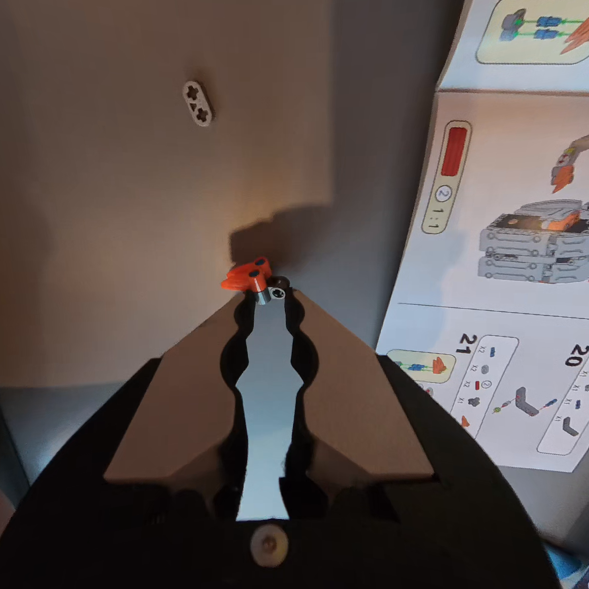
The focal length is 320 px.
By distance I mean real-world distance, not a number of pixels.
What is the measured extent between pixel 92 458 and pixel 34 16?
162 millimetres

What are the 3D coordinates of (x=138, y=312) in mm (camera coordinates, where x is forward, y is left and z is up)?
(167, 84, -11)

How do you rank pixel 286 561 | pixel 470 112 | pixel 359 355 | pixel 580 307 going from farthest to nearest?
pixel 580 307 > pixel 470 112 > pixel 359 355 > pixel 286 561

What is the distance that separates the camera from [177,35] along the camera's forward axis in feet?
0.41

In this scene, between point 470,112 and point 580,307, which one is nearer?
point 470,112

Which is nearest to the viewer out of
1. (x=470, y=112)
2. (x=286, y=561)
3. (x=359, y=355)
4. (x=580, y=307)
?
(x=286, y=561)

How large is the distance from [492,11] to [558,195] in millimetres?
67

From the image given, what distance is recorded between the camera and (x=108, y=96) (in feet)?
0.44

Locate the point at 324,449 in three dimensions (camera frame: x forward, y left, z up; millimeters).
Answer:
(67, -6, -34)

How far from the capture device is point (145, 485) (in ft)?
0.19

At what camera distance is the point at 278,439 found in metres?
0.19

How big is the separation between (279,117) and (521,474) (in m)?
0.24

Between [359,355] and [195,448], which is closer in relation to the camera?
[195,448]

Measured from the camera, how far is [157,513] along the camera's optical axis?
0.181ft

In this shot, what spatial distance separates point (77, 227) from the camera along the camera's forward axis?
0.15m

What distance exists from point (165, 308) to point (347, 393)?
11.8 centimetres

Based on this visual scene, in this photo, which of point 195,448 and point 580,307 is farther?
point 580,307

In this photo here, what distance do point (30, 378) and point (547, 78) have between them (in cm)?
28.6

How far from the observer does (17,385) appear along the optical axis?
7.34 inches

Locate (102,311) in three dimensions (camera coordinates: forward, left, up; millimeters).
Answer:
(167, 105, -10)

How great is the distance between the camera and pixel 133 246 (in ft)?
0.51

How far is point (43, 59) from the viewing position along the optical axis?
0.425 feet

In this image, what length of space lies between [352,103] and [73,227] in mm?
136
